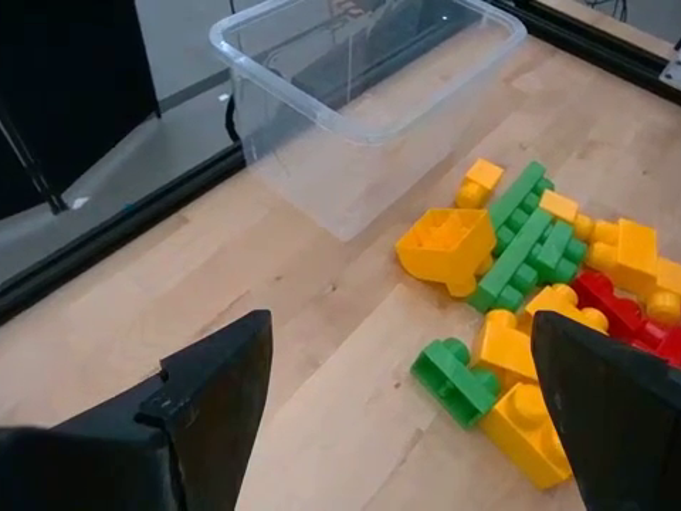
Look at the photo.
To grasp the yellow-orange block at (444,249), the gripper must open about 3 inches.
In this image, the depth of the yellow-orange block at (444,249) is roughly 15 inches.
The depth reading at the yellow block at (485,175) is 19 inches.
